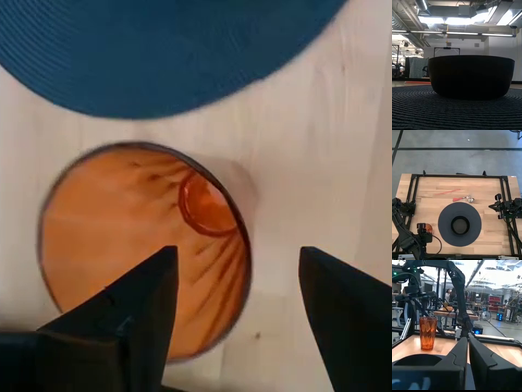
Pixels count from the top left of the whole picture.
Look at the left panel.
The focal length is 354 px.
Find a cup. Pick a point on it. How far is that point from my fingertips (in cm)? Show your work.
Where the fingertips would meet: pixel (228, 261), depth ≈ 11.0 cm
Cup: pixel (139, 245), depth ≈ 31.1 cm
Ahead = object depth − fingertip depth = 31.1 − 11.0 = 20.1 cm
Right of the fingertips ≈ -5.9 cm
Down from the fingertips ≈ 2.2 cm
Distance = √(ahead² + right² + down²) = √(20.1² + (-5.9)² + 2.2²) = 21.1 cm
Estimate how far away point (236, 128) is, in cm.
27.9
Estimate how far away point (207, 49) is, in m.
0.269
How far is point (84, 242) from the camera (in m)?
0.323
